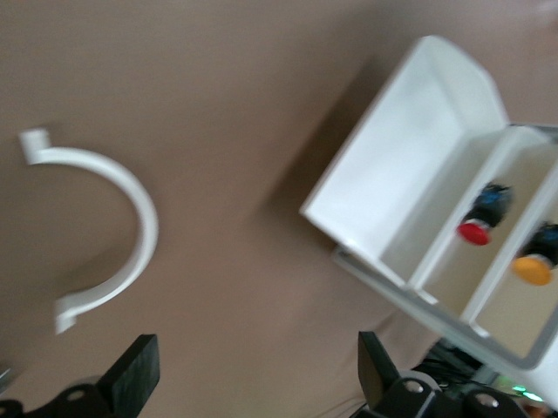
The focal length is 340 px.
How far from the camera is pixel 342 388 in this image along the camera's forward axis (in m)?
0.715

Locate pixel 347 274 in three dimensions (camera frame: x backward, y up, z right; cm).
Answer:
(-58.9, -10.8, 11.5)

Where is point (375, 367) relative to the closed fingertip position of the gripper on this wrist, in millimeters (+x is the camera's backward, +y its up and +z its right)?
(45, 7, 44)

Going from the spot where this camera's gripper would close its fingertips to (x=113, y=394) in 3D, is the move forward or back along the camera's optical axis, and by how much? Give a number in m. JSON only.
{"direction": "back", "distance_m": 0.052}

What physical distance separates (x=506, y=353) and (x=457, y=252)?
0.130 meters

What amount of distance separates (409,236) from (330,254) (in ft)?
0.439

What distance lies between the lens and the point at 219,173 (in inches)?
15.48

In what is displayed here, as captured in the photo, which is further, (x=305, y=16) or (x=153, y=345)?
(x=305, y=16)

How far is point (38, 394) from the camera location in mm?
358

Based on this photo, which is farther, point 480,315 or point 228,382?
point 228,382

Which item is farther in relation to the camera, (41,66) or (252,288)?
(252,288)

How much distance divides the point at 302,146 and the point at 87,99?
9.83 inches

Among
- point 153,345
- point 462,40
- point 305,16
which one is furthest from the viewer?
point 462,40

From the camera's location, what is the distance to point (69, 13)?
0.272 metres

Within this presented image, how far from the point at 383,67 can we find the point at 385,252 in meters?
0.263

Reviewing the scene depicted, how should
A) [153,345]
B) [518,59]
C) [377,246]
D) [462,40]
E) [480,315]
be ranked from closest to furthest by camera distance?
[153,345] < [480,315] < [377,246] < [462,40] < [518,59]

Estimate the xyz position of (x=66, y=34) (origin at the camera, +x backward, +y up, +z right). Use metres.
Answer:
(-0.275, 0.147, -0.177)

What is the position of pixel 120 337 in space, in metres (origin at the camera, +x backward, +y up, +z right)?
(-0.390, -0.145, -0.187)

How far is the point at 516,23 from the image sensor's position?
0.626m

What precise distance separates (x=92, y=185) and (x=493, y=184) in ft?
1.511

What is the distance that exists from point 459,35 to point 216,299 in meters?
0.563

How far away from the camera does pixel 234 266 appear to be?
1.475ft

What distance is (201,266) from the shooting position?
0.421m

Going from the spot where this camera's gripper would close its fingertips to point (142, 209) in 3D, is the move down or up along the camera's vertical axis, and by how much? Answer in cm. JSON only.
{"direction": "up", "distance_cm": 6.6}

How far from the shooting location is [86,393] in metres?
0.104

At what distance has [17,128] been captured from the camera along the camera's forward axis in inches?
10.91

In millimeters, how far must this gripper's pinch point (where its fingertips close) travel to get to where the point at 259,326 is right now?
363
